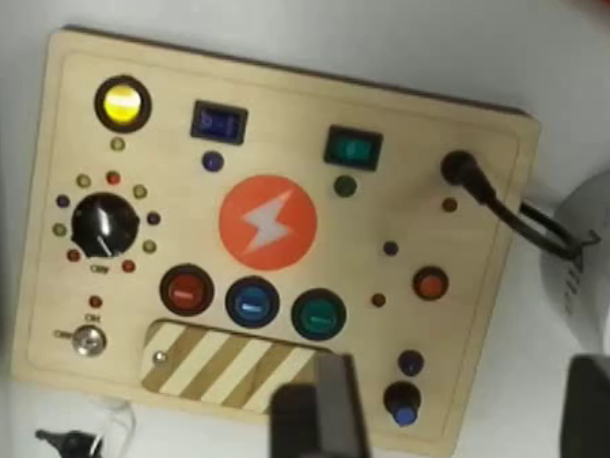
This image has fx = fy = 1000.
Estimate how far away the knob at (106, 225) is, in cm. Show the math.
Actual size: about 2.7 cm
Opposite edges: (71, 225), (139, 225)
Size in the image = 139 - 71 = 68 px
Depth = focal length * actual size / size in the image = 1000 * 2.7 / 68 = 39.7 cm
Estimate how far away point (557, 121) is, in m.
0.41
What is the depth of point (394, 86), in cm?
39.9
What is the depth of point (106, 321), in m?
0.42
